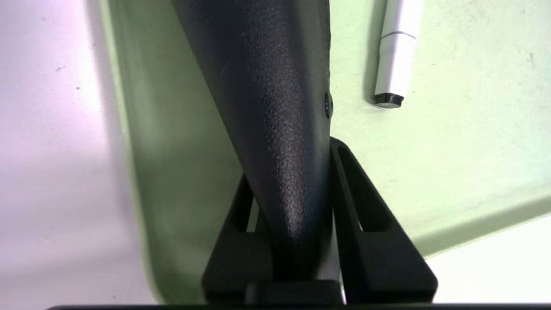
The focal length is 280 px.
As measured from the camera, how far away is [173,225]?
12.3 cm

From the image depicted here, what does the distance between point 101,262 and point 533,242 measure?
28.8 cm

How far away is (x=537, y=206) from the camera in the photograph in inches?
8.22

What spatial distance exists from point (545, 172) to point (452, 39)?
5.22 inches

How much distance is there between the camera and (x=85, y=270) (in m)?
0.11

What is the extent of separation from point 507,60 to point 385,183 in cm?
13.2

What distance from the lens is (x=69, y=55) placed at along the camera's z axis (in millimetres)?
107

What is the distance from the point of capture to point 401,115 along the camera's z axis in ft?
0.53

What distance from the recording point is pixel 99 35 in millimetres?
111

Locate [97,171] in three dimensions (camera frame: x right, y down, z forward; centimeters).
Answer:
(-7.2, 0.7, 11.3)

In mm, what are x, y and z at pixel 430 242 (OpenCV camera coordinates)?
(99, 56, 173)

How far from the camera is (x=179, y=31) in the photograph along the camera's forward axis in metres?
0.12

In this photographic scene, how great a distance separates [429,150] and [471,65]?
6.5 centimetres

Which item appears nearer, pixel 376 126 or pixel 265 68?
pixel 265 68

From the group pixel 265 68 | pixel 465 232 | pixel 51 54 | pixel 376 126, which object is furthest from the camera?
pixel 465 232

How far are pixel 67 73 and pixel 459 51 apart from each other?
0.702ft

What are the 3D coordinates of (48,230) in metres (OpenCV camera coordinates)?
(-0.088, 0.030, 0.108)

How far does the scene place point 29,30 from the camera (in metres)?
0.10

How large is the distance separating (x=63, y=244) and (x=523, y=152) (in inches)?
11.19

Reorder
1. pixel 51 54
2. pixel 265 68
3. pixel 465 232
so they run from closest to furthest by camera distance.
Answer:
pixel 265 68
pixel 51 54
pixel 465 232

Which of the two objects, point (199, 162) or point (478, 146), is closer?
point (199, 162)

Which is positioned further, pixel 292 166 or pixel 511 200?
pixel 511 200

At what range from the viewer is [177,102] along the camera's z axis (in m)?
0.12
